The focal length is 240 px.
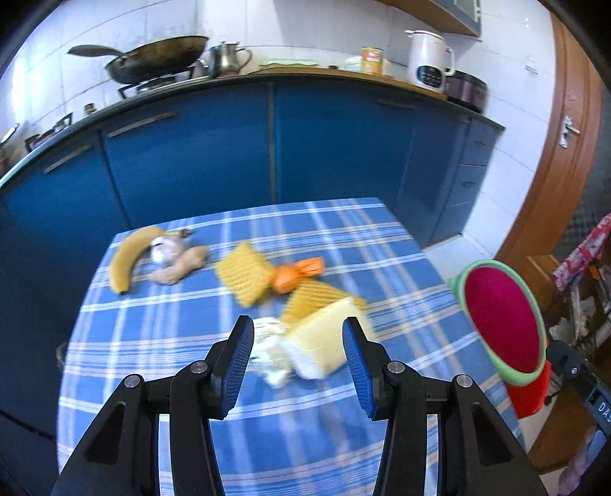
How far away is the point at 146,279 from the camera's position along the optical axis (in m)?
0.292

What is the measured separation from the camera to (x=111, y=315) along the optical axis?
242 millimetres

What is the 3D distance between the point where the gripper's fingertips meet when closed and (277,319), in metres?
0.083

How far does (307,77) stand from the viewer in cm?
41.0

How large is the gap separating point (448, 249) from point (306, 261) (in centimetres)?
126.2

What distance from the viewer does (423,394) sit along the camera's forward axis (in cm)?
6.1

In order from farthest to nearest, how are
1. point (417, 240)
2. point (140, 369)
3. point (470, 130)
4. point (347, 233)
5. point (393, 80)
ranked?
1. point (417, 240)
2. point (470, 130)
3. point (393, 80)
4. point (347, 233)
5. point (140, 369)

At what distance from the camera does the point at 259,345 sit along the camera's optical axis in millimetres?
188

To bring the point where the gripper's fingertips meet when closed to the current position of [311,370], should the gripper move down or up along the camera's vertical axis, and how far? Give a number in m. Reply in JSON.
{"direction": "down", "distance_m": 0.051}

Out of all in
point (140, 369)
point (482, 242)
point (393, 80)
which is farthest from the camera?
point (482, 242)

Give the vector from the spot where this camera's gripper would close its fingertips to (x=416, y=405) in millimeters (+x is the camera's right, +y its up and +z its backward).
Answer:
(36, -10, 74)

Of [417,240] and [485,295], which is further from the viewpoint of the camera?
[417,240]

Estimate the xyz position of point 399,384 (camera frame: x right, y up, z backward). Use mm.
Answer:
(34, -42, -68)

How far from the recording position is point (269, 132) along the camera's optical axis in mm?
477

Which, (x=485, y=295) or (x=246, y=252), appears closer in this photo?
(x=246, y=252)

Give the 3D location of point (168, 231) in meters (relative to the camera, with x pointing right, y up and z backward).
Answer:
(-0.219, 0.048, -0.344)

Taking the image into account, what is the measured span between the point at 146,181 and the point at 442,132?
0.948 metres

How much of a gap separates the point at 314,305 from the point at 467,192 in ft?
4.121

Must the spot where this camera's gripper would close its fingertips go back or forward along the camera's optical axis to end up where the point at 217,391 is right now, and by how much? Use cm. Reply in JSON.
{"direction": "back", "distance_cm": 6.2}

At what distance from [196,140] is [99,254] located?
1.280 feet

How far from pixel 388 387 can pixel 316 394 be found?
151 mm

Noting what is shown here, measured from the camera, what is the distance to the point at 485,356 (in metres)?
0.209

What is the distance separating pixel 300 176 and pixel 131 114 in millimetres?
442

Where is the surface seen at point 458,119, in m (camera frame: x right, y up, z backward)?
(0.624, 0.556, -0.646)

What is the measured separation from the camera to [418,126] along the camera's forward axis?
609 mm

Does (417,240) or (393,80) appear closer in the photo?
(393,80)

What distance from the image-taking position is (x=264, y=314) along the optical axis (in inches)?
10.26
